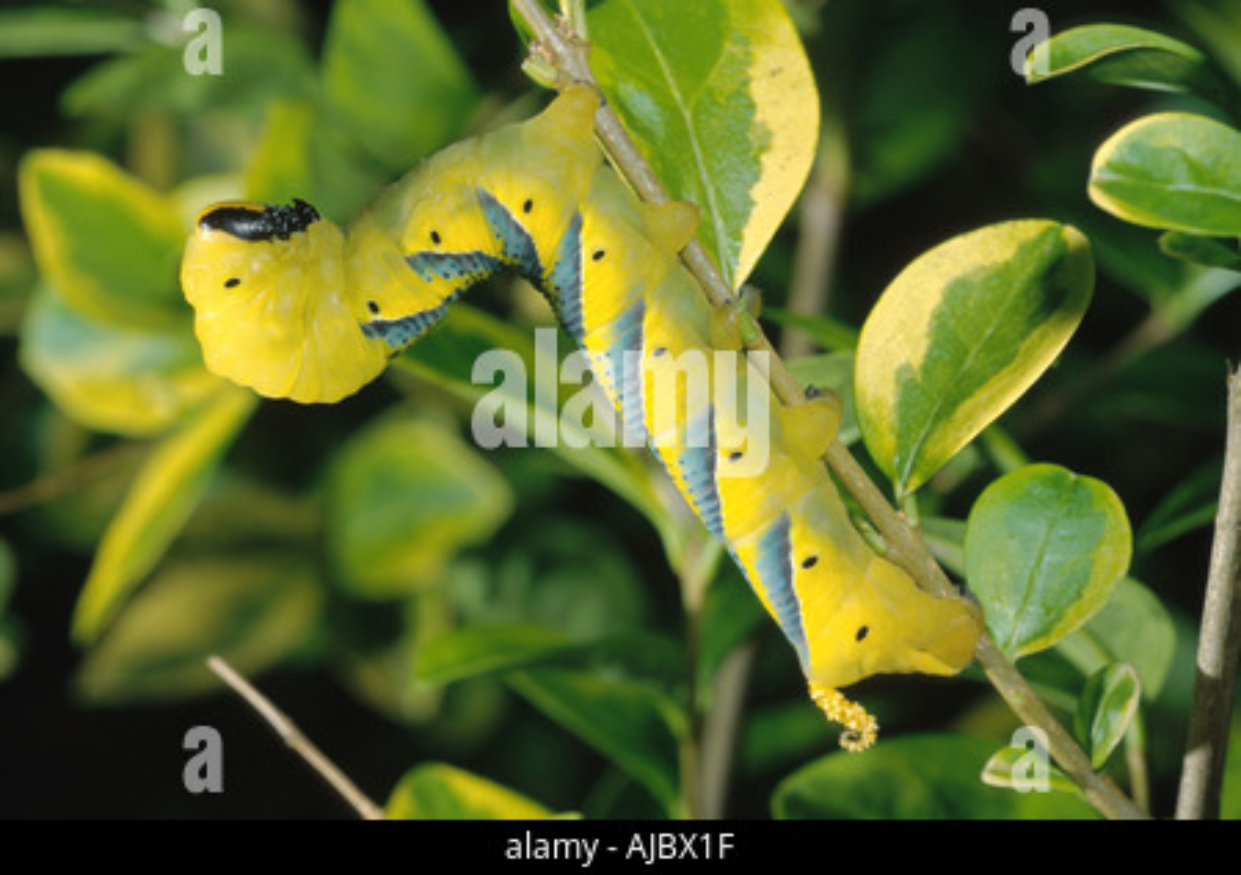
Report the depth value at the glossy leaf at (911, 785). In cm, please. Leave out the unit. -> 22.6
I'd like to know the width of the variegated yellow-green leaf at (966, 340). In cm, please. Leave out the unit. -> 1.7
